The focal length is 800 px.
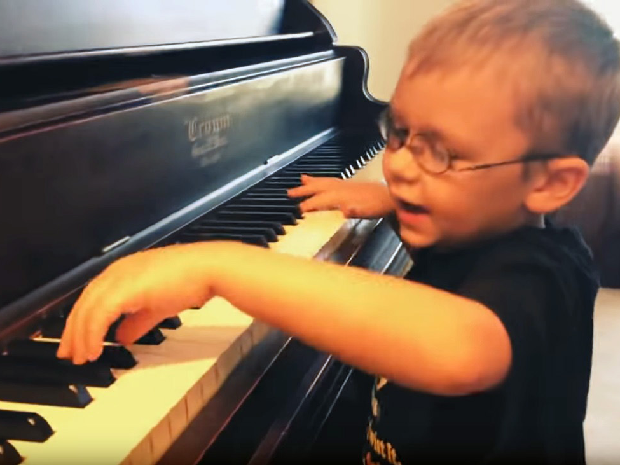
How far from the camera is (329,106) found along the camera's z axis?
1834 millimetres

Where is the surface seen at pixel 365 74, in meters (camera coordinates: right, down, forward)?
(0.13, -0.38, 1.93)

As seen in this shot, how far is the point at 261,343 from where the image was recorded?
2.75ft

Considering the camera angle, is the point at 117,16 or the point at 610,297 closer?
the point at 117,16

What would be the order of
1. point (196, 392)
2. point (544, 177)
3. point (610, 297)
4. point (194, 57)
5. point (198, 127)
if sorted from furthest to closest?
point (610, 297) > point (194, 57) > point (198, 127) > point (544, 177) > point (196, 392)

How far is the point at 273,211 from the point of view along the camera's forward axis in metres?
1.19

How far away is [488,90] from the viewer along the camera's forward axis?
74 centimetres

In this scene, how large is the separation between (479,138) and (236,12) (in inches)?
39.2

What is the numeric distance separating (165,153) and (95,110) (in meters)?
0.18

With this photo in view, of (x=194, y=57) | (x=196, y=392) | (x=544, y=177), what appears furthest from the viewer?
(x=194, y=57)

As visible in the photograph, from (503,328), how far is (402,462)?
27 cm

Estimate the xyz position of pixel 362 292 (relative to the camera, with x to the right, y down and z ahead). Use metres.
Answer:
(0.04, 0.05, 0.65)

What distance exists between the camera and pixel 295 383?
0.96m

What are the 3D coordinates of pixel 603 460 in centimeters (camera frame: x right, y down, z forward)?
(74, 58, 203)

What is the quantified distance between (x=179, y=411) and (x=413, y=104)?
0.37m

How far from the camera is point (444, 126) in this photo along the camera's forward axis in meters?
0.78

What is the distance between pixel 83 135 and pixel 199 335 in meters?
0.27

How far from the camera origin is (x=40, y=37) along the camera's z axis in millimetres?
988

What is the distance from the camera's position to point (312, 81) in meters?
1.67

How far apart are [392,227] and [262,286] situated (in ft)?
2.11

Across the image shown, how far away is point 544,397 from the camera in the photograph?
82 cm

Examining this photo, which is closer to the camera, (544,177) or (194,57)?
(544,177)
